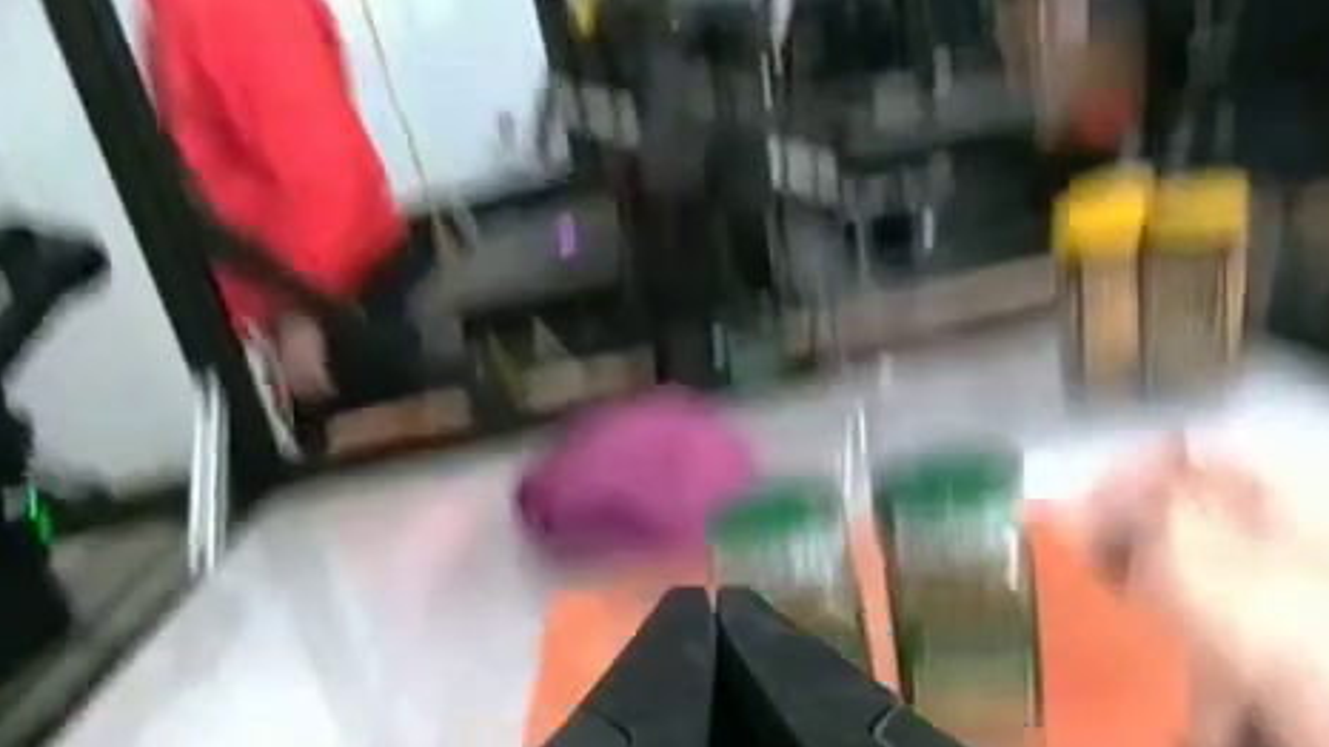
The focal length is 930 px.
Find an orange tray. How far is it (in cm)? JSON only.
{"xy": [1116, 674], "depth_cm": 27.6}
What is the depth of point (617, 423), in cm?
51.4
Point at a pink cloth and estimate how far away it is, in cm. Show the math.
Position in the image: (648, 466)
Endpoints: (565, 555), (712, 408)
Size in the image = sqrt((712 - 565)**2 + (555 - 408)**2) = 208 px
Physical size ~ 11.7 cm
Depth = focal length * physical size / size in the image = 930 * 11.7 / 208 = 52.3 cm
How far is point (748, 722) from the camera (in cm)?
8.4
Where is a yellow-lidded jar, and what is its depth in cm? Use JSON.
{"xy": [1105, 206], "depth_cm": 54.1}
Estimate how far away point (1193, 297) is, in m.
0.523
